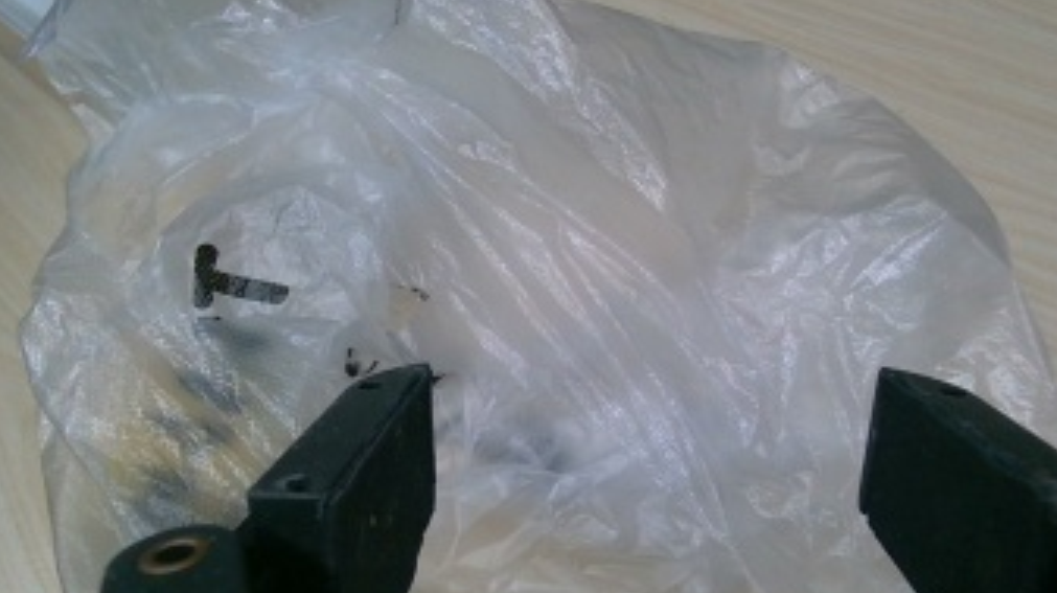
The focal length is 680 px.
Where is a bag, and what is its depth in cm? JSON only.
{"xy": [547, 218], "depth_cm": 20.4}
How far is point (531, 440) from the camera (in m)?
0.180
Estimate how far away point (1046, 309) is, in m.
0.225
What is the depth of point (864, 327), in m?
0.184
